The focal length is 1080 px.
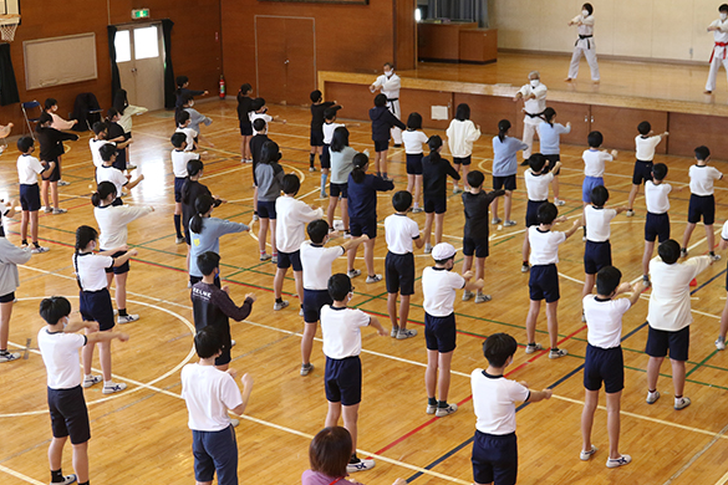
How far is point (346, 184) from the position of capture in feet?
45.9

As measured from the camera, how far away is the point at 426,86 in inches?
886

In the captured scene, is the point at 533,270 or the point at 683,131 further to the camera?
the point at 683,131

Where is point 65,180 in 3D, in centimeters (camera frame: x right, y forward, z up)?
(-527, 1894, 109)

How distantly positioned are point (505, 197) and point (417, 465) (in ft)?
24.4

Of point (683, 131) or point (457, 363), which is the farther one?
point (683, 131)

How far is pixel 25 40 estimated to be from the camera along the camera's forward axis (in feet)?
73.5

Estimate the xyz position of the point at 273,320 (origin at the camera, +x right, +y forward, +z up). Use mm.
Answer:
(-1035, 12306, -885)

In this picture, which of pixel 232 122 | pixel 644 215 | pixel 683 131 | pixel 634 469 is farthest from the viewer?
pixel 232 122

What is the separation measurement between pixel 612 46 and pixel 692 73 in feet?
11.2

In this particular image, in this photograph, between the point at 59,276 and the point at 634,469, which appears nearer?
the point at 634,469

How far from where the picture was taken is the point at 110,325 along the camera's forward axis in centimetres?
985

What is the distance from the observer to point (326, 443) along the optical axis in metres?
5.58

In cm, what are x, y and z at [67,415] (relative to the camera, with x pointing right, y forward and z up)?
(-218, 796, -128)

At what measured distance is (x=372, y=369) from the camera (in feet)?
35.9

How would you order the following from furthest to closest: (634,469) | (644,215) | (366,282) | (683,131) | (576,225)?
1. (683,131)
2. (644,215)
3. (366,282)
4. (576,225)
5. (634,469)

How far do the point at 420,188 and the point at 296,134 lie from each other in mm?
6264

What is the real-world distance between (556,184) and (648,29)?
1094 cm

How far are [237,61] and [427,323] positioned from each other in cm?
1854

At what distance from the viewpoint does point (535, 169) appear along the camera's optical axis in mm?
12597

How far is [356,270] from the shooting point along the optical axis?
537 inches

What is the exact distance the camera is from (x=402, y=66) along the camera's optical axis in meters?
23.9

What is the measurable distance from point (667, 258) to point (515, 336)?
2.81 m
